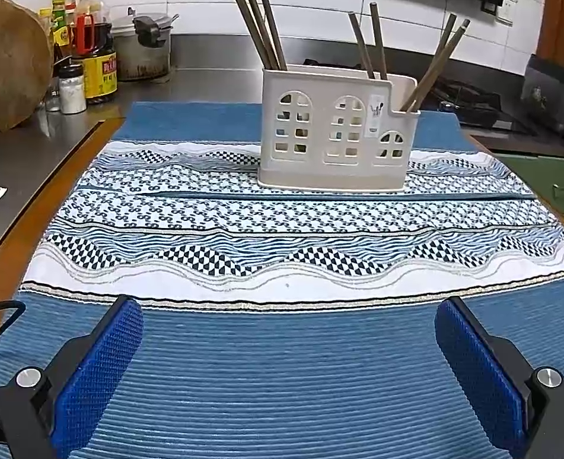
Of the cream utensil holder at x=335, y=127 and the blue patterned cloth at x=285, y=382, the more distant from the viewpoint is the cream utensil holder.
For the spot at x=284, y=455 versus the spot at x=556, y=365, closer to the camera is the spot at x=284, y=455.
As far as I can tell, the spot at x=292, y=399 is 23.1 cm from the camera.
